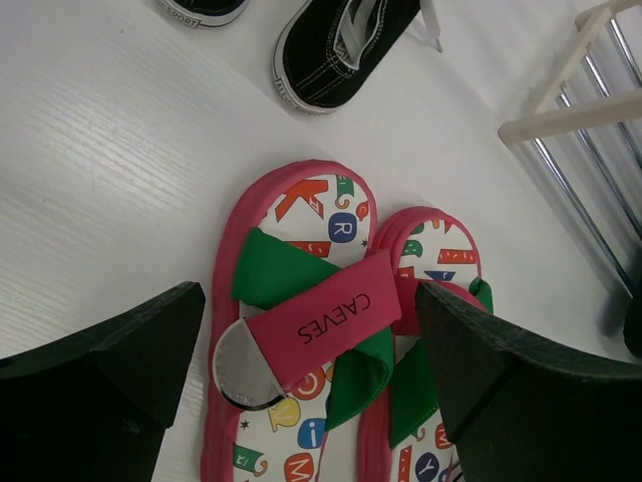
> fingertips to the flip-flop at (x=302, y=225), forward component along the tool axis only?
Approximately 3.7 inches.
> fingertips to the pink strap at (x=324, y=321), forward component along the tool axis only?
Approximately 1.1 inches.
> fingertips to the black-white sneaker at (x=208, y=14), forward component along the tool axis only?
Approximately 6.9 inches.
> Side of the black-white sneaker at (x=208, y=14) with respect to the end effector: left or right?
From what I can see, left.
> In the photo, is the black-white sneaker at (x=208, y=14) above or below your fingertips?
In the photo, the black-white sneaker at (x=208, y=14) is above the fingertips.
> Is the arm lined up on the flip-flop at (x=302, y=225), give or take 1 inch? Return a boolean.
False
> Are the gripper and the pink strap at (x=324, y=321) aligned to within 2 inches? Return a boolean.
False
